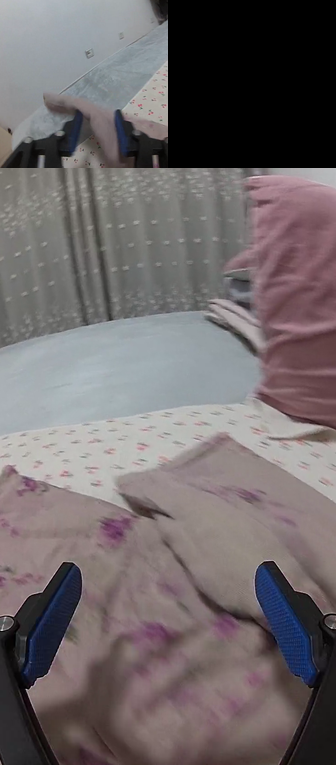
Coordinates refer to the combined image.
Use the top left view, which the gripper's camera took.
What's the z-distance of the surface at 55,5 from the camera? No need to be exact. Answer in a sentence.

The surface at 55,5 lies at roughly 28 inches from the camera.

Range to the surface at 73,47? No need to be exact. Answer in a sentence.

From the lens, the surface at 73,47 is about 38 inches away.

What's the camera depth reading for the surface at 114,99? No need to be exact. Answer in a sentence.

The distance between the lens and the surface at 114,99 is 12 inches.

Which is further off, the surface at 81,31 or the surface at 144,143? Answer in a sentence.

Measured from the camera, the farther of the surface at 81,31 and the surface at 144,143 is the surface at 81,31.

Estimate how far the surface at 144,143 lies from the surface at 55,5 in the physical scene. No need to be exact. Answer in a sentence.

The distance of the surface at 55,5 from the surface at 144,143 is about 40 inches.

